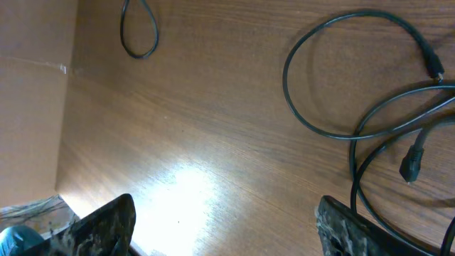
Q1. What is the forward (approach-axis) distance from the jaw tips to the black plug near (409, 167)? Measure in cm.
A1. 11.9 cm

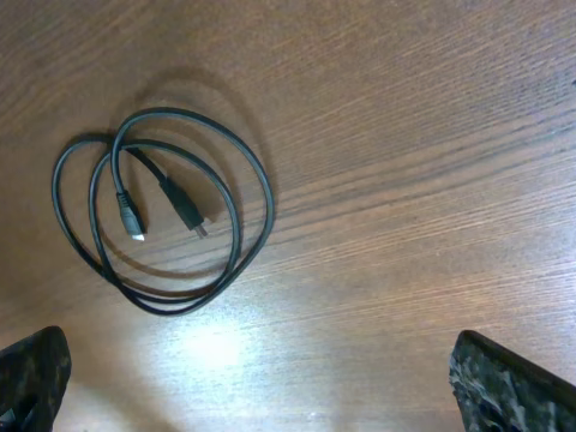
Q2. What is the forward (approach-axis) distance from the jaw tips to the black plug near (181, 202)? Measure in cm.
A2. 19.2 cm

